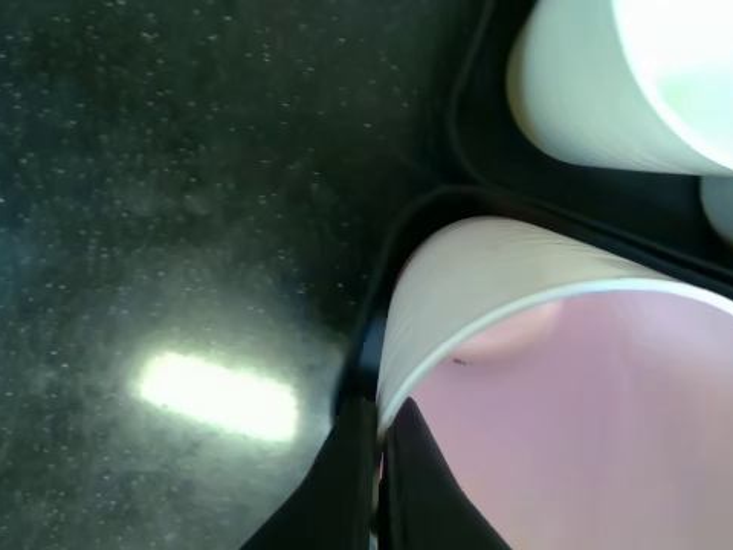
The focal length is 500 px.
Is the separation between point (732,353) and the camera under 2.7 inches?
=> no
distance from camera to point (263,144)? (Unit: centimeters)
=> 17
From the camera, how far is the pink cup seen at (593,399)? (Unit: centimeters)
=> 13
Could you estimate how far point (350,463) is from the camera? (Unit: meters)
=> 0.07
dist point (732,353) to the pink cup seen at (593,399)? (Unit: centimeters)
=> 4
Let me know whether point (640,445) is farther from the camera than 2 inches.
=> yes
